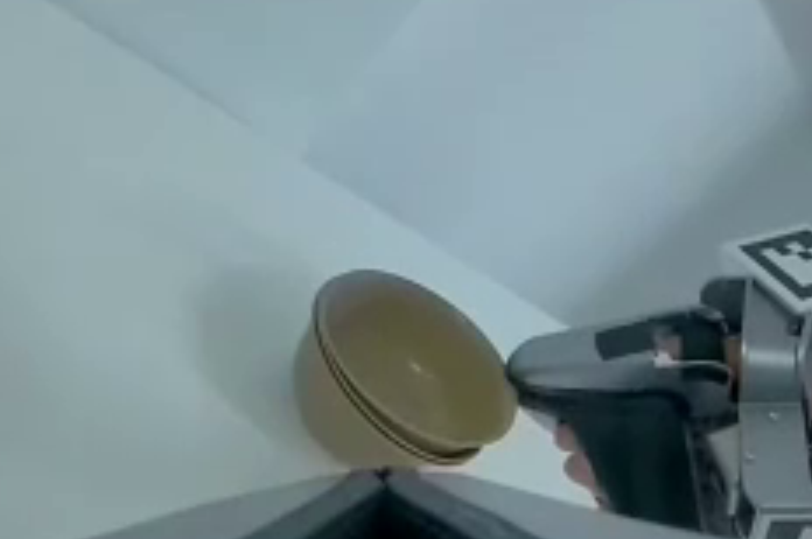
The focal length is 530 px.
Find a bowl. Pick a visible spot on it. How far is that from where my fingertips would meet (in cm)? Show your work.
Where the fingertips would meet: pixel (406, 462), depth ≈ 11.0 cm
Bowl: pixel (421, 372), depth ≈ 30.7 cm
Ahead = object depth − fingertip depth = 30.7 − 11.0 = 19.7 cm
Right of the fingertips ≈ 2.2 cm
Down from the fingertips ≈ 3.8 cm
Straight-line distance = √(ahead² + right² + down²) = √(19.7² + 2.2² + 3.8²) = 20.2 cm
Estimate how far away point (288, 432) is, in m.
0.249
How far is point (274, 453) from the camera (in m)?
0.233
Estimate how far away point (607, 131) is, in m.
0.754
